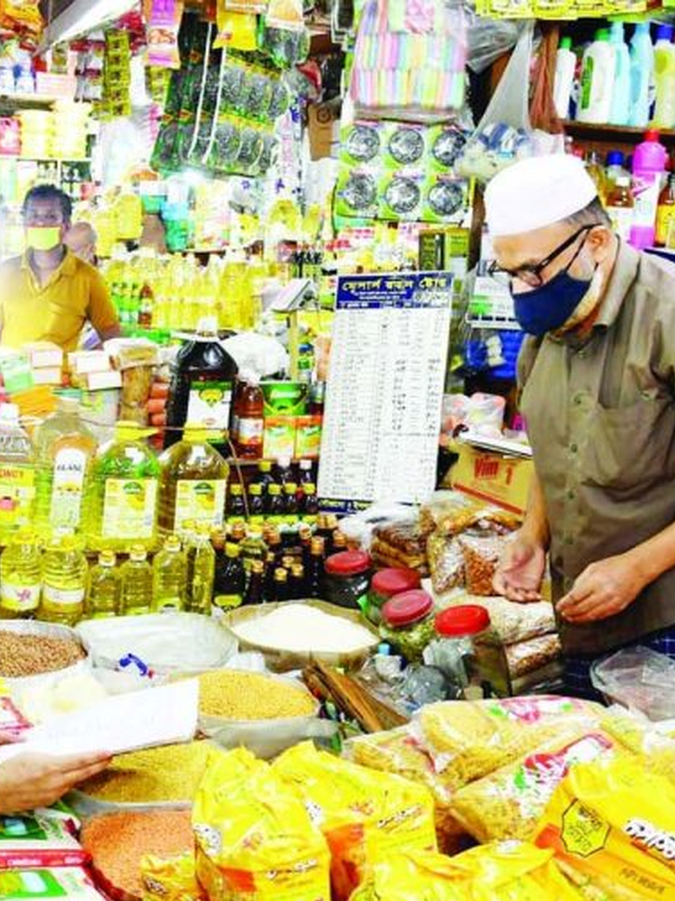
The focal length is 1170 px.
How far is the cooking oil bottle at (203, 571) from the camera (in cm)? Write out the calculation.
Edges: (204, 537), (197, 613)
True size ≈ 24.4 cm
Size in the image = √((204 − 197)² + (613 − 537)²) = 76 px
Distance from the camera = focal length × true size ÷ size in the image = 1170 × 24.4 ÷ 76 = 375.6 cm
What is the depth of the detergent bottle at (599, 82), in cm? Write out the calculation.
Edges: (604, 29), (592, 124)
True size ≈ 38.0 cm
Size in the image = √((604 − 592)² + (124 − 29)²) = 96 px
Distance from the camera = focal length × true size ÷ size in the image = 1170 × 38.0 ÷ 96 = 463.1 cm
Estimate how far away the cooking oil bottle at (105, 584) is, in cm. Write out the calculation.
Edges: (106, 550), (103, 617)
True size ≈ 20.6 cm
Size in the image = √((106 − 103)² + (617 − 550)²) = 67 px
Distance from the camera = focal length × true size ÷ size in the image = 1170 × 20.6 ÷ 67 = 359.7 cm
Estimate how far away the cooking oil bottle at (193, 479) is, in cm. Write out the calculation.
Edges: (198, 421), (188, 536)
True size ≈ 38.1 cm
Size in the image = √((198 − 188)² + (536 − 421)²) = 115 px
Distance from the camera = focal length × true size ÷ size in the image = 1170 × 38.1 ÷ 115 = 387.6 cm
